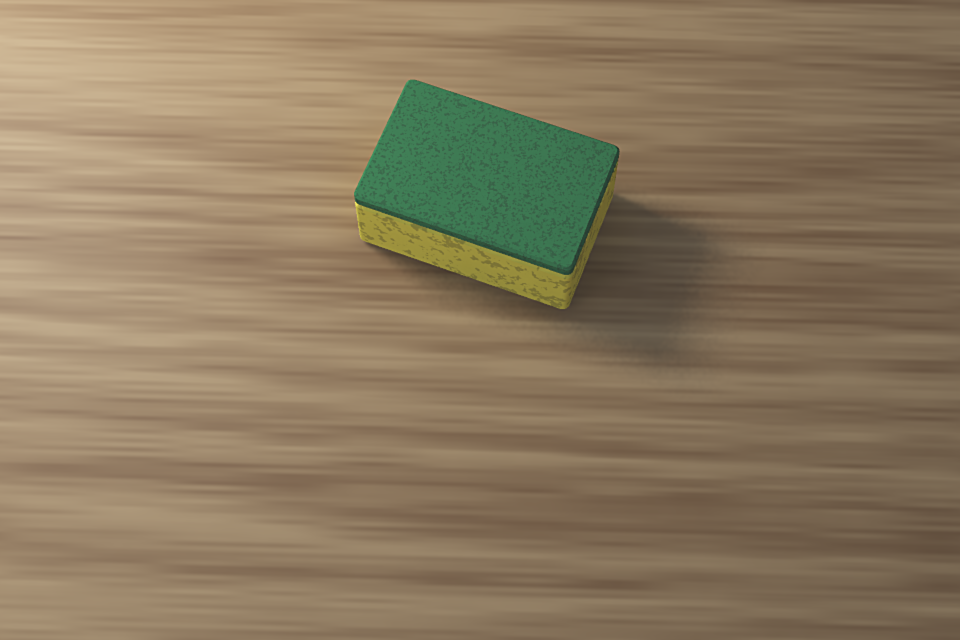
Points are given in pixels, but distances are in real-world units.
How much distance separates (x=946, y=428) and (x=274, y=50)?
1.021ft

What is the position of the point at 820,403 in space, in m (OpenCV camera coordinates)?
(0.129, 0.032, 0.618)

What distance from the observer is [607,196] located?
63.4 centimetres

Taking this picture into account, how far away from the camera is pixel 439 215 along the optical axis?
2.003 ft

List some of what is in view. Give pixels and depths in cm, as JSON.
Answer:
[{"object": "sponge", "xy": [486, 193], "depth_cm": 61.4}]

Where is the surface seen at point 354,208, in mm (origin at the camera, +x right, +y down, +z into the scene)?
(-50, -45, 653)

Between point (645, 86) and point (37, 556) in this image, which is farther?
point (645, 86)

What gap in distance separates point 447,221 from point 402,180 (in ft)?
0.080

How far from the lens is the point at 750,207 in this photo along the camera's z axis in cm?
65.4

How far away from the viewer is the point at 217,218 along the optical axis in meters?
0.652

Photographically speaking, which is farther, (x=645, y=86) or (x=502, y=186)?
(x=645, y=86)

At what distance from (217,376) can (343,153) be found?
108 millimetres

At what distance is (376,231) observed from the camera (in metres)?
0.633

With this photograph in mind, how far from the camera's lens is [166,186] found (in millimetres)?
658

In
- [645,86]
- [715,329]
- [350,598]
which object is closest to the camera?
[350,598]

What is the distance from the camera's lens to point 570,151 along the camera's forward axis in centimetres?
62.2

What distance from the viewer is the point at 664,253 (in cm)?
64.5

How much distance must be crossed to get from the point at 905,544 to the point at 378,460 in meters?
0.195
